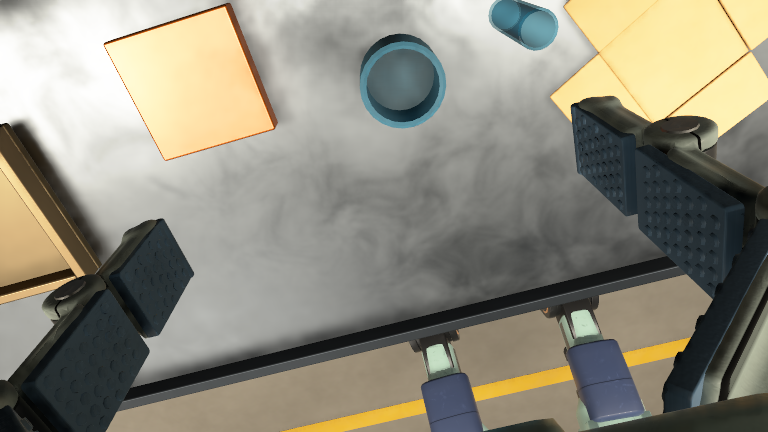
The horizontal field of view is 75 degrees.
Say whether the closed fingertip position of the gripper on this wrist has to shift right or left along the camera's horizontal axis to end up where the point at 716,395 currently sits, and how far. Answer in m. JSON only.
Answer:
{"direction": "right", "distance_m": 0.048}

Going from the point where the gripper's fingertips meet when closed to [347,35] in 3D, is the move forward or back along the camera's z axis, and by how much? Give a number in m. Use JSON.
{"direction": "forward", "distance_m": 0.229}

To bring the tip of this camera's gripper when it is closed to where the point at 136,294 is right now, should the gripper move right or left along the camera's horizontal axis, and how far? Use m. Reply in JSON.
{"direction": "left", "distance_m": 0.067}

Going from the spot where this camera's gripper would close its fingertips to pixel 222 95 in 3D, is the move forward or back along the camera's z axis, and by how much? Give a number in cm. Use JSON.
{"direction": "forward", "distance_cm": 22.9}

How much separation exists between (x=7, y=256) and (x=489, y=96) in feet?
1.535

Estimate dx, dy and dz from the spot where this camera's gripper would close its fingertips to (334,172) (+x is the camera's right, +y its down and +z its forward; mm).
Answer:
(-40, -32, 284)

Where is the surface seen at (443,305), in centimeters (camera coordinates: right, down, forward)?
(6.3, 9.5, 53.1)

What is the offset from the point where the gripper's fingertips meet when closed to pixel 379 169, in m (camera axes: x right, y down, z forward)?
(0.001, -0.035, 0.284)

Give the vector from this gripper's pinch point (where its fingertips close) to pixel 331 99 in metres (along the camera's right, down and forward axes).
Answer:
(-0.039, -0.091, 0.252)

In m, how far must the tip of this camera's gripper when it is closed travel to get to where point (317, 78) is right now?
0.270

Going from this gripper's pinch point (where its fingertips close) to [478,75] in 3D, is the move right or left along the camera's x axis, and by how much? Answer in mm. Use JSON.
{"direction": "right", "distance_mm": 84}

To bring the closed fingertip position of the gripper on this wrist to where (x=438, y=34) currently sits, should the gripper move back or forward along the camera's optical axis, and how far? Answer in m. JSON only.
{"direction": "forward", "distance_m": 0.231}

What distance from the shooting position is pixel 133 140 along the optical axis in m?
0.432

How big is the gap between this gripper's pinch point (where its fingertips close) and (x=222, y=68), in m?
0.272

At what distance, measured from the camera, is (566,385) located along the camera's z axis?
1.713m

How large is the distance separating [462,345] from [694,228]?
1570 mm

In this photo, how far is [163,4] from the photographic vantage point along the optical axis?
38.3cm

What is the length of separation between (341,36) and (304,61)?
0.036 metres

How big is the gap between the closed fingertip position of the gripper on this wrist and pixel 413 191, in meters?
0.298

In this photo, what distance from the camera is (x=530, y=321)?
1.573m
